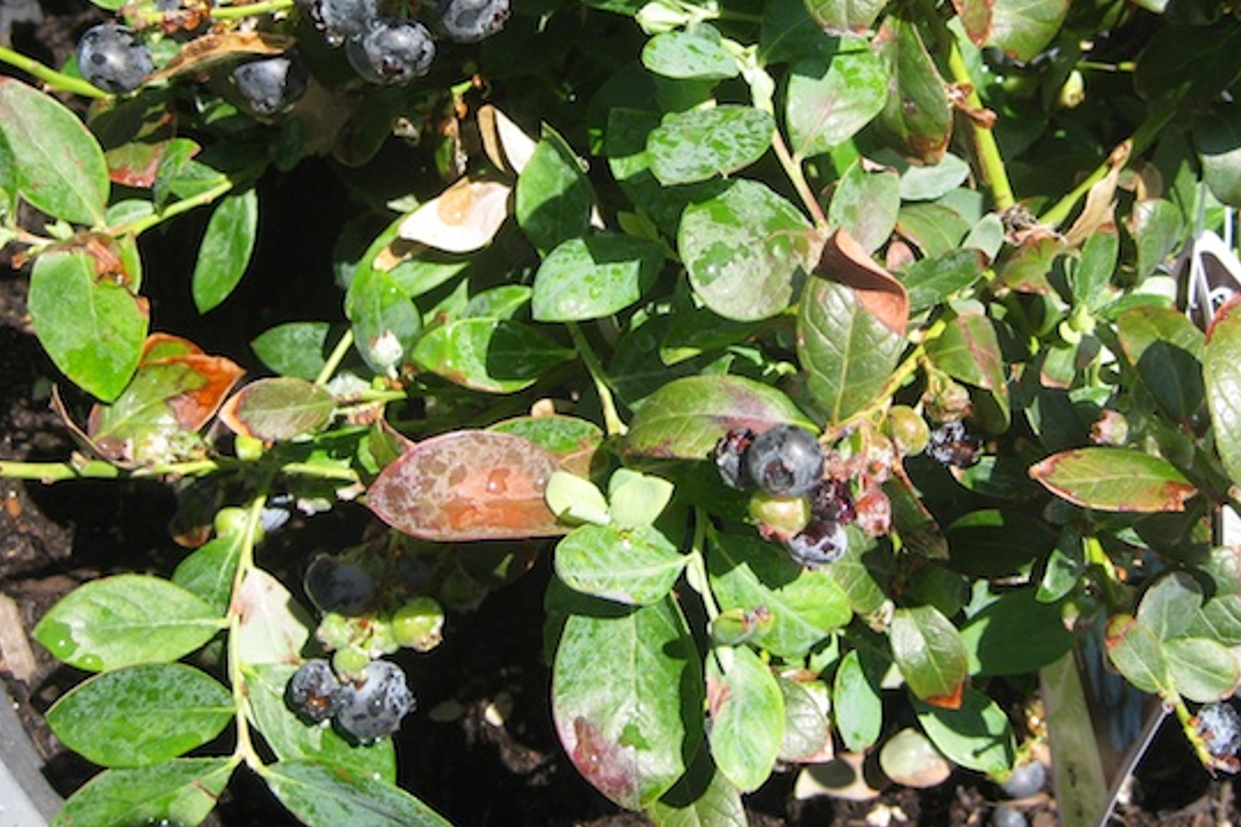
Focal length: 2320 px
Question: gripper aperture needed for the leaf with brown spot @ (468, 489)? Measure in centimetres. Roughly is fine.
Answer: That'd be about 2 centimeters.

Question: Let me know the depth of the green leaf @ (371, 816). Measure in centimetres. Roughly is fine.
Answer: About 43 centimeters.

